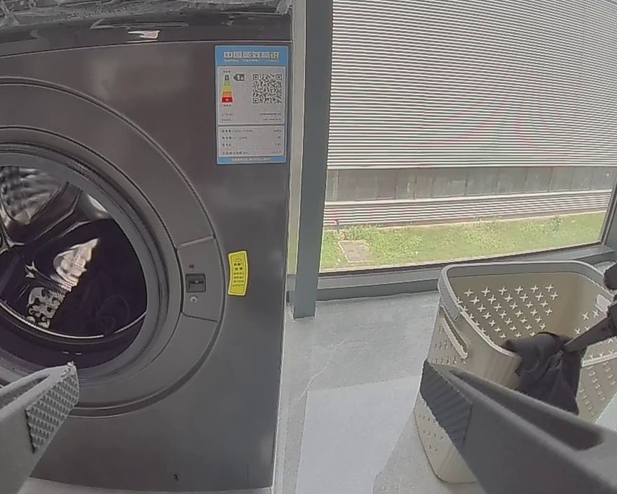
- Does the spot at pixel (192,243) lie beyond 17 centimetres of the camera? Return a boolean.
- True
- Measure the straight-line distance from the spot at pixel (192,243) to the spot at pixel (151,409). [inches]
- ~10.5 inches
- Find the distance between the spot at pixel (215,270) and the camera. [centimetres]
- ~39.0 centimetres
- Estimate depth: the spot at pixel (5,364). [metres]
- ~0.396 metres
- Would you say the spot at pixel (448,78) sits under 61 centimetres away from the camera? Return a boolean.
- False
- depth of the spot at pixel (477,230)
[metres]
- ~1.294 metres
